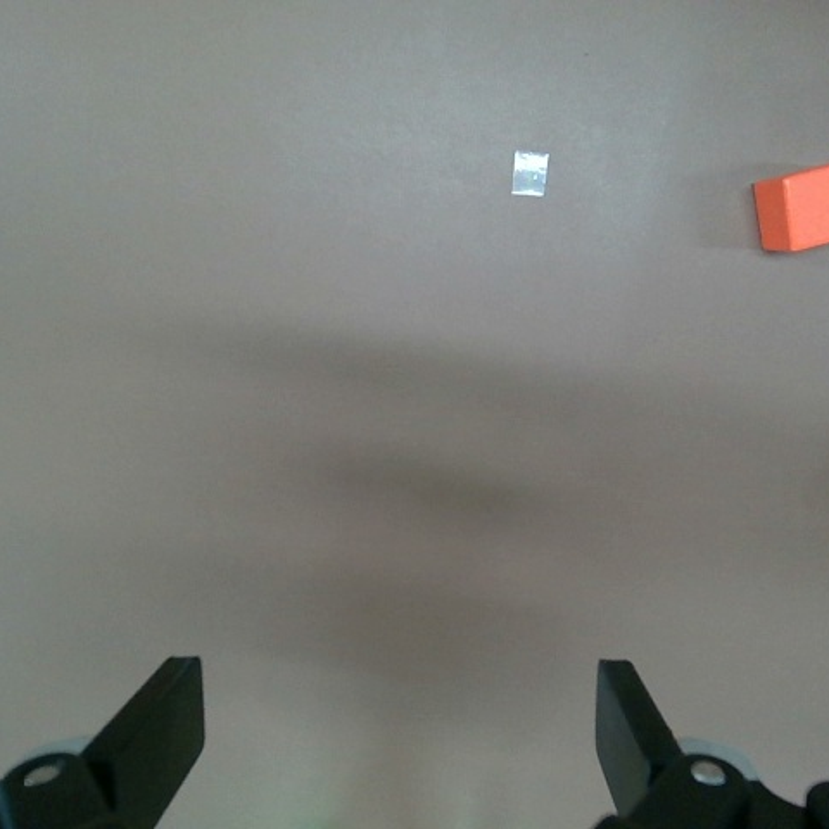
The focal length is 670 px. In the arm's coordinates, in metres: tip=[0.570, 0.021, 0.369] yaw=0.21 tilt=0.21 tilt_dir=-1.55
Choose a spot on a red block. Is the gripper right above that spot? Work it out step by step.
Red block: pixel (809, 208)
Where the gripper would land: (449, 360)
Gap right in the image ≈ 0.245 m
Gap up in the image ≈ 0.110 m
Image right, in the arm's axes = (cos(yaw), sin(yaw)) = (cos(0.21), sin(0.21)) = (0.978, 0.208)
Image up, in the arm's axes = (-sin(yaw), cos(yaw)) = (-0.208, 0.978)
Move = gap right · image right + gap up · image up = 0.245 · (0.978, 0.208) + 0.110 · (-0.208, 0.978) = (0.217, 0.159) m
Goal = tip + move = (0.570, 0.021) + (0.217, 0.159) = (0.787, 0.180) m
Distance to move = √(0.217² + 0.159²) = 0.269 m
Lined up (within 0.02 m)? 0.269 ≥ 0.02, so no
